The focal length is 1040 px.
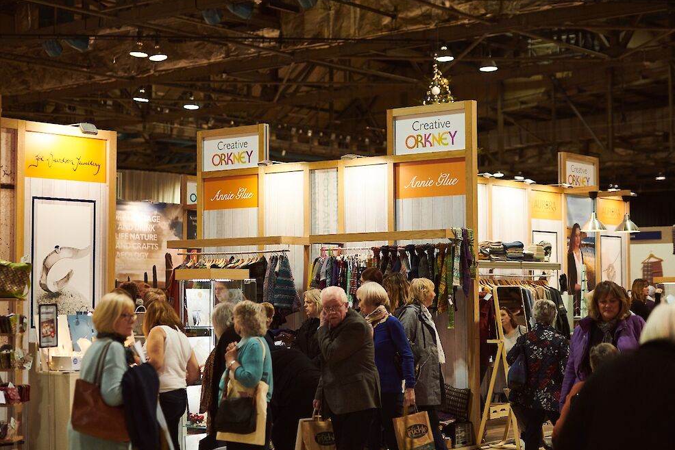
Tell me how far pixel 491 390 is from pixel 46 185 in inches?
163

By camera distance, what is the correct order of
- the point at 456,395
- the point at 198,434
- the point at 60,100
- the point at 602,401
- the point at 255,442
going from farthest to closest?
1. the point at 60,100
2. the point at 456,395
3. the point at 198,434
4. the point at 255,442
5. the point at 602,401

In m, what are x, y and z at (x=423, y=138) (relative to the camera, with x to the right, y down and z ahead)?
(0.80, -0.81, 9.62)

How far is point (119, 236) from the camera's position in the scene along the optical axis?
16740 millimetres

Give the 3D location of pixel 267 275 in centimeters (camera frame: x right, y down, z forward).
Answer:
(-64, 46, 948)

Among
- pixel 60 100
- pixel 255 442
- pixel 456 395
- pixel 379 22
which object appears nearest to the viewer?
pixel 255 442

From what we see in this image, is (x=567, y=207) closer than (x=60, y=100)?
Yes

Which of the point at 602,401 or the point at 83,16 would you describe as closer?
the point at 602,401

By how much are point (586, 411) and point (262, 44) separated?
1134cm

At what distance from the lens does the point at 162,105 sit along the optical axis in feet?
60.1

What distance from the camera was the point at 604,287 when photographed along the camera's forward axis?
20.2 ft

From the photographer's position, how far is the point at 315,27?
13029 millimetres

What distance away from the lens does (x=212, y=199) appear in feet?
37.1

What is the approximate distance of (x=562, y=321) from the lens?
9.54 meters

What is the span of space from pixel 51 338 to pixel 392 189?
4192 mm

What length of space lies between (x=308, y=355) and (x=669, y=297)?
4.02m

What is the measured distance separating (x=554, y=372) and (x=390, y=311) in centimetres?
154

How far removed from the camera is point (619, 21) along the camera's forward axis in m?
13.8

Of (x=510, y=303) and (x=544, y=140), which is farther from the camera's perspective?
(x=544, y=140)

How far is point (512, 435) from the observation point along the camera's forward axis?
10101 mm

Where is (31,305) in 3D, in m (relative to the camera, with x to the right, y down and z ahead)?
(-2.33, 0.61, 7.91)

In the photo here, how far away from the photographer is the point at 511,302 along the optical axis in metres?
9.52

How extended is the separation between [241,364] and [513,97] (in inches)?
587
